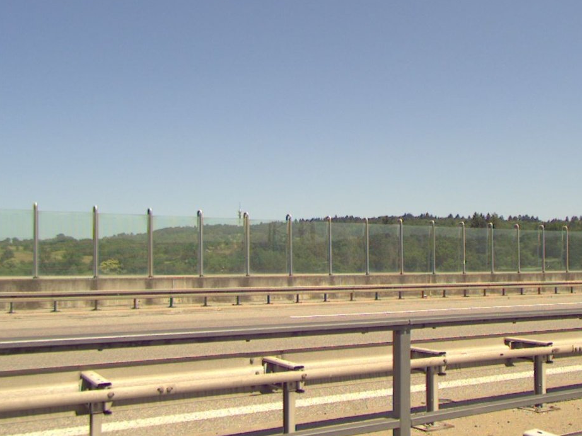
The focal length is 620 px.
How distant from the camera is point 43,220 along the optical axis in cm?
2194

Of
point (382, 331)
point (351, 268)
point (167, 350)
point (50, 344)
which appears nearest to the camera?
point (167, 350)

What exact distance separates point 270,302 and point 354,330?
411 inches

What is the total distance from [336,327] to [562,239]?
83.7ft

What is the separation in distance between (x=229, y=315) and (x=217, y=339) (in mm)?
6125

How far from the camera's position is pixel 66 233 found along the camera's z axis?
73.2ft

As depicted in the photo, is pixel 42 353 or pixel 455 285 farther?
pixel 455 285

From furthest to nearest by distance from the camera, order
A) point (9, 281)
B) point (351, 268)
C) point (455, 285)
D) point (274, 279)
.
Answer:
point (455, 285), point (351, 268), point (274, 279), point (9, 281)

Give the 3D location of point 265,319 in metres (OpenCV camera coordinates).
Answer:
(-0.66, 2.59, 16.43)

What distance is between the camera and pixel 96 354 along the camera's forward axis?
1022 cm

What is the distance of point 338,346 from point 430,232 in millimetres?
20321

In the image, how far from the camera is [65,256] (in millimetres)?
22137

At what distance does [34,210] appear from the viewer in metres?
21.8

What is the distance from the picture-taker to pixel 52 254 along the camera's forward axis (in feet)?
71.8

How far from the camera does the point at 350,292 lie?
2770cm

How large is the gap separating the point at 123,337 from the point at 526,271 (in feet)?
86.7

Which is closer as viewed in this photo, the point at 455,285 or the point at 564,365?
the point at 564,365

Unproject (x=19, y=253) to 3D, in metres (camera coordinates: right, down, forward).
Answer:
(-9.20, 1.18, 21.35)

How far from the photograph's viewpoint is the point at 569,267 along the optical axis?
35206 mm

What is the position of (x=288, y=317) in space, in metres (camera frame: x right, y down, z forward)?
(-0.06, 2.62, 16.77)

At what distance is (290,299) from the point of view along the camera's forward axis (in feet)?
80.4

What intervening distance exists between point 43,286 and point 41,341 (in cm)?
1032

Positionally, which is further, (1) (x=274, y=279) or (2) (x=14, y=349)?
(1) (x=274, y=279)
